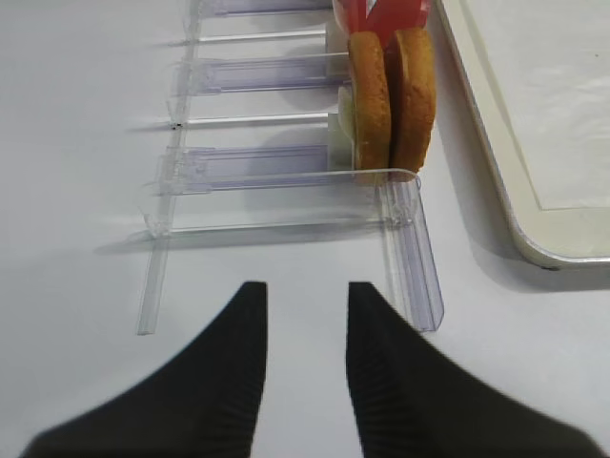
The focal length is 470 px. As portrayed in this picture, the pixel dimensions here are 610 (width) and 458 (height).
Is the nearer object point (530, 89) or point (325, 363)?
point (325, 363)

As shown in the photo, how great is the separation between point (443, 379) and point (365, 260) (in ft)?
0.781

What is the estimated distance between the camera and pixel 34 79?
428 mm

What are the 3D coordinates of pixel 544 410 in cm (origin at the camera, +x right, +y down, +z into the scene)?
(13.0, 11.0, 25.6)

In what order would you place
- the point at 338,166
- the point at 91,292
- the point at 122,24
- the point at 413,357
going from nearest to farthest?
the point at 413,357 → the point at 91,292 → the point at 338,166 → the point at 122,24

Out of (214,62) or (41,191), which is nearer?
(41,191)

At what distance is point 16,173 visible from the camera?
0.368 meters

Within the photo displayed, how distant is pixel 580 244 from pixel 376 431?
0.280 meters

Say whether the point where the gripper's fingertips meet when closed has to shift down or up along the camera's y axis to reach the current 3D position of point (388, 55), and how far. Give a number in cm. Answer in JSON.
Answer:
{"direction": "up", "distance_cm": 12.2}

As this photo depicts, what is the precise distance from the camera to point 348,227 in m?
0.326

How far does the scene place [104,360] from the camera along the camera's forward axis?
0.923 ft

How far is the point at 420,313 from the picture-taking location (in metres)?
0.289

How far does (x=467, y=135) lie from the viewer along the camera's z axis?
0.367 m

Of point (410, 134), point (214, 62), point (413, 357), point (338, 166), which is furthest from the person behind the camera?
point (214, 62)

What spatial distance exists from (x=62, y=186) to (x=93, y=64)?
0.141 m

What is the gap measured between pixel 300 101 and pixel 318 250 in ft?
0.474

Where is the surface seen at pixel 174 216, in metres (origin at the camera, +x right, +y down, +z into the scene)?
(-0.095, 0.006, 0.337)

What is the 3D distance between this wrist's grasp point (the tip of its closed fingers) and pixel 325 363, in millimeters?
166

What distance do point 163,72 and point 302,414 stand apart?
316 mm

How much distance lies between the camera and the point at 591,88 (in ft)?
1.261

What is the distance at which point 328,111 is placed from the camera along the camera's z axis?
0.389 meters

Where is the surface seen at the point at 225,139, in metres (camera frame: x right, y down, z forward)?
(-0.065, -0.054, 0.376)

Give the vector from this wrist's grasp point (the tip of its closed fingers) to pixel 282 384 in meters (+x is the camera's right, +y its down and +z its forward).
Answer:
(-0.014, 0.073, 0.148)

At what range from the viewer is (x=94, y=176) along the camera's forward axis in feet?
1.184

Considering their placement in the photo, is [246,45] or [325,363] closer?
[325,363]

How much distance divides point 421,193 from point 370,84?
0.106 metres

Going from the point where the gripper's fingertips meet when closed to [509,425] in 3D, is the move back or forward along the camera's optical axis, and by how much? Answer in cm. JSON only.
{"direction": "back", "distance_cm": 6.2}
